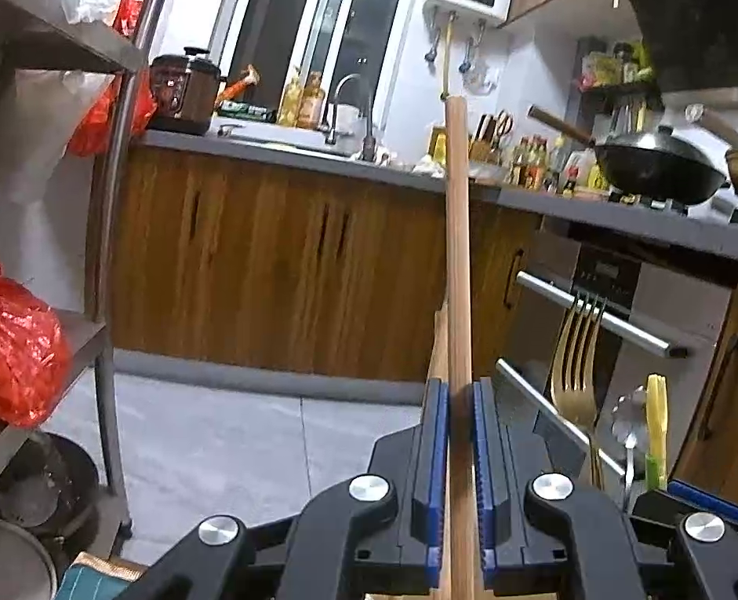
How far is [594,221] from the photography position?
31.21 inches

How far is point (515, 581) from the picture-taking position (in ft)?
0.215

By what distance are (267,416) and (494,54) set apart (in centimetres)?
173.1

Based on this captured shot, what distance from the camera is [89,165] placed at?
1277 mm

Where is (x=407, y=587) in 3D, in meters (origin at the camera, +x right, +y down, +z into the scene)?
(0.004, 0.047, 0.069)

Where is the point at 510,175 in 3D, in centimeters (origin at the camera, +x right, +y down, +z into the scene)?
(53.0, -47.3, 173.4)

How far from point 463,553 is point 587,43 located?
2.081 metres

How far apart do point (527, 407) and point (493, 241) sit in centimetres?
48.4

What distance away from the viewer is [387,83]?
77.26 inches

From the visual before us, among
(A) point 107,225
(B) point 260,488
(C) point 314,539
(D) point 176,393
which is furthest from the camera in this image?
(D) point 176,393

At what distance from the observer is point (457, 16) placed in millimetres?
1824

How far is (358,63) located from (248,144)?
92.9 centimetres

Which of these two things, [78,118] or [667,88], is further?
[667,88]

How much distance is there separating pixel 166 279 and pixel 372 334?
2.281 feet

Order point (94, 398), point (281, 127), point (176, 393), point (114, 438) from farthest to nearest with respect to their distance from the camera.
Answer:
point (281, 127) → point (176, 393) → point (94, 398) → point (114, 438)

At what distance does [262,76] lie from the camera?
6.367 ft

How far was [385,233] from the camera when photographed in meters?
1.507

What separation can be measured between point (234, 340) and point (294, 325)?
20.6cm

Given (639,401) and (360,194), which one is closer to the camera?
(639,401)

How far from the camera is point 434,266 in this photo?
5.122 ft

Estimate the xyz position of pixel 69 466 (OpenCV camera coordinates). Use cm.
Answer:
(-58.0, 31.2, 74.6)

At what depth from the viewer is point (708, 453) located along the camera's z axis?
1.662 ft

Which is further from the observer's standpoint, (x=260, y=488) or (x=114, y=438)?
(x=260, y=488)
